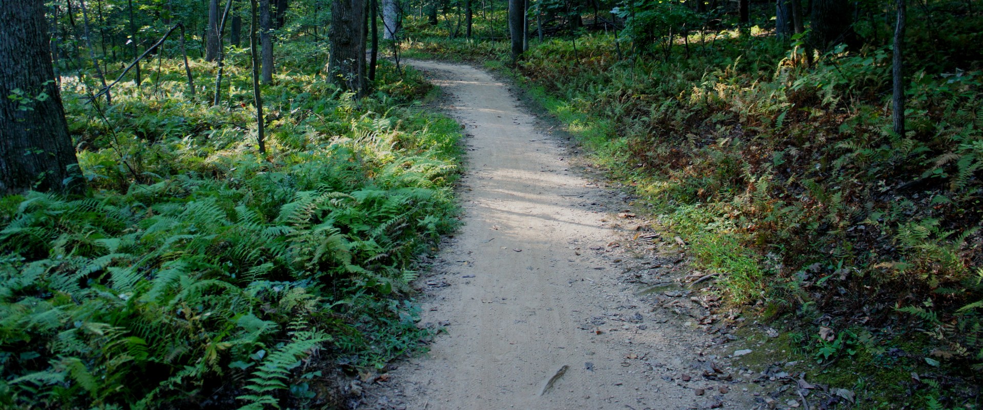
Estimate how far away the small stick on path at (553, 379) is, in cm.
468.4
